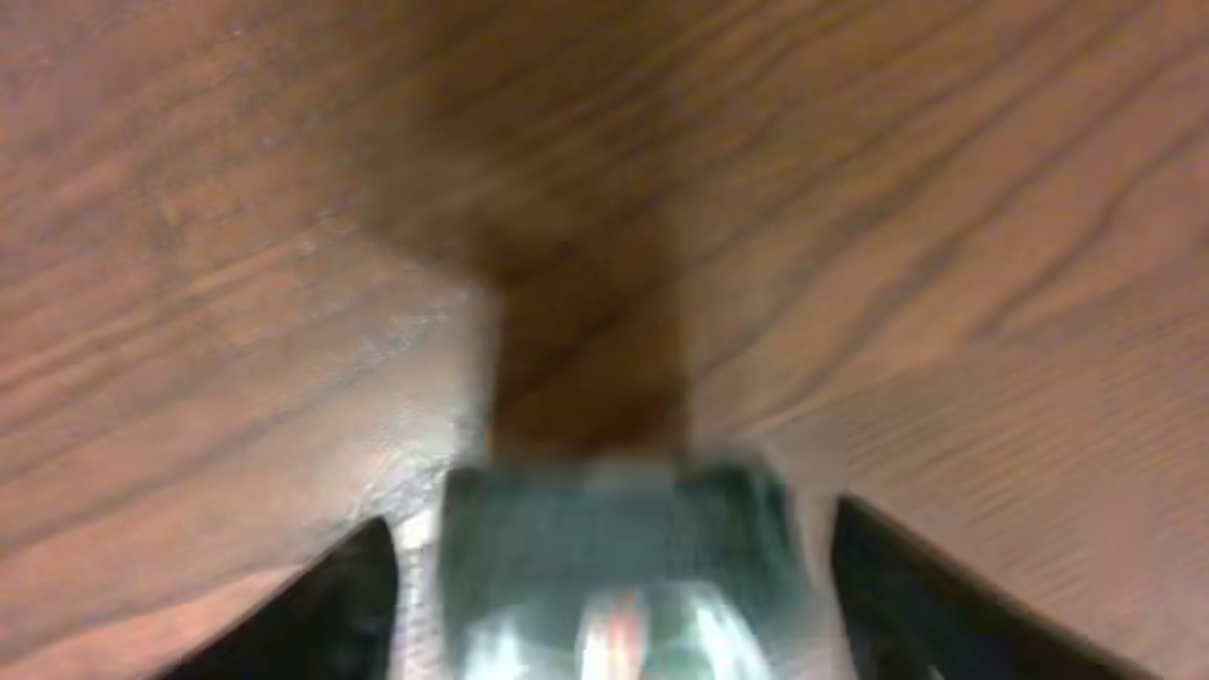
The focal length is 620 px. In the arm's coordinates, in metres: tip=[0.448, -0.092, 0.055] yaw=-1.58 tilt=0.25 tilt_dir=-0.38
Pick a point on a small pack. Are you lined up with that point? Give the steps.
Small pack: at (614, 539)
Where the gripper would land: (576, 423)
Error right in the picture: about 0.008 m
Error up in the picture: about -0.023 m
Picture right, in the arm's axes = (cos(yaw), sin(yaw)) = (cos(-1.58), sin(-1.58)) = (-0.009, -1.000)
Picture up, in the arm's axes = (-sin(yaw), cos(yaw)) = (1.000, -0.009)
Move = error right * picture right + error up * picture up = 0.008 * (-0.009, -1.000) + (-0.023) * (1.000, -0.009) = (-0.023, -0.008) m
Target = tip + move = (0.448, -0.092) + (-0.023, -0.008) = (0.425, -0.100) m
Distance to move = sqrt((-0.023)^2 + (-0.008)^2) = 0.024 m
Lined up (within 0.02 m)? 0.024 >= 0.02, so no
